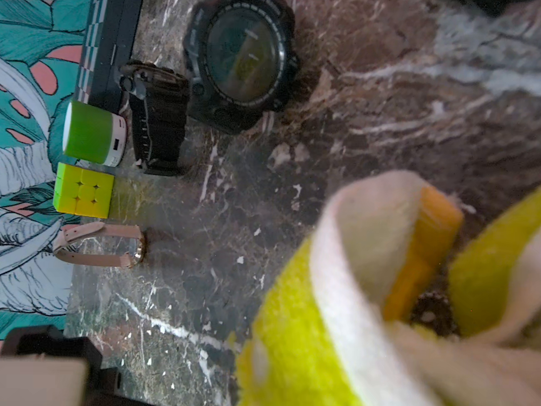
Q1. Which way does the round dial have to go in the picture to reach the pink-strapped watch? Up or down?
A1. Down

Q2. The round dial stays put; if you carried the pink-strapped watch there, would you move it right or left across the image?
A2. Right

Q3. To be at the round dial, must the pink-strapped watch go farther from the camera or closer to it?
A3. Closer

